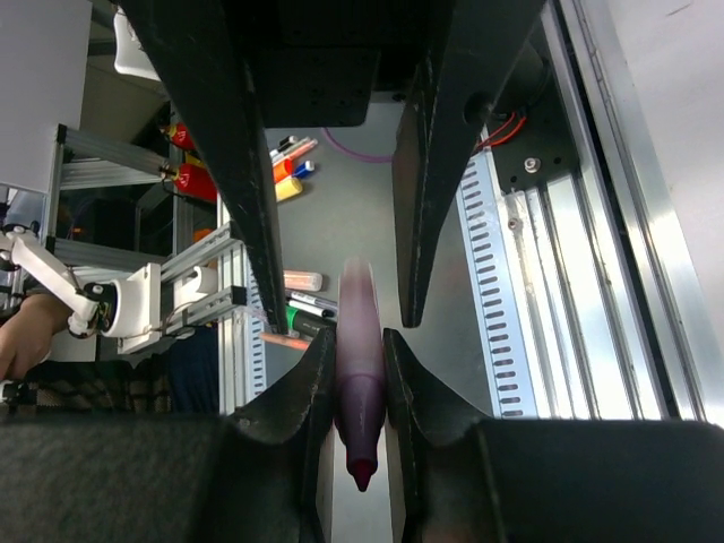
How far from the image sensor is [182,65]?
0.304 feet

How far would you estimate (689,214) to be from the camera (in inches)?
12.52

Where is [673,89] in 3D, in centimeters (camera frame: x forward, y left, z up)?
(33.5, -23.5, 14.3)

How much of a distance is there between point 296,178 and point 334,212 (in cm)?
9.6

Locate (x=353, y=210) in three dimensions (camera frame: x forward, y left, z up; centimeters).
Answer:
(55.2, 1.6, 8.1)

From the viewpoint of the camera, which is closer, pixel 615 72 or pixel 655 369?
pixel 655 369

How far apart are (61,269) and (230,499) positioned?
944 millimetres

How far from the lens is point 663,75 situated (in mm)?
341

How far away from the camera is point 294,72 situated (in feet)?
0.422

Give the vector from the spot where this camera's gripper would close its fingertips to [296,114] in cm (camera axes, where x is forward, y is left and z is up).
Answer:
(0.2, 2.2, 7.5)

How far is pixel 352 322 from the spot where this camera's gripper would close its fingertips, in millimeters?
15

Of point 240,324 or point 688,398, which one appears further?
point 240,324

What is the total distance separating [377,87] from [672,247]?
0.951ft

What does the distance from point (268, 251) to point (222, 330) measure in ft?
2.064

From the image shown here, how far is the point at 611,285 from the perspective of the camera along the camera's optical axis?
347 mm

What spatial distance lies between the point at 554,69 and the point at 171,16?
397mm

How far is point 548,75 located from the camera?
392mm

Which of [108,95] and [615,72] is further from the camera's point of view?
[108,95]

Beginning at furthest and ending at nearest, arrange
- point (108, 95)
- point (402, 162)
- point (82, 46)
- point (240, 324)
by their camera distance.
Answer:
point (108, 95) > point (82, 46) > point (240, 324) > point (402, 162)

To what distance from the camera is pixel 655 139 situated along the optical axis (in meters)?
0.339

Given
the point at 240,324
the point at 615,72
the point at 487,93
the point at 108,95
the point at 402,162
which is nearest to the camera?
the point at 487,93

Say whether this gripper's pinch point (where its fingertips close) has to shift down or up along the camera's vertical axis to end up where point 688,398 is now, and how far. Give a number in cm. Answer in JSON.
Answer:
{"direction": "down", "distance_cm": 6.6}

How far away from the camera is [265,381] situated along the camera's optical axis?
0.623 metres

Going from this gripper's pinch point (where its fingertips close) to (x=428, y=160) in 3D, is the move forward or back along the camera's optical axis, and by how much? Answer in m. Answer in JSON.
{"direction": "back", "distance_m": 0.031}

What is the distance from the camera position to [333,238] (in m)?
0.571

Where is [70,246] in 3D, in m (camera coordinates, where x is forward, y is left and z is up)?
(1.752, 1.182, 0.121)

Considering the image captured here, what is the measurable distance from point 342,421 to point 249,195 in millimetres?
64
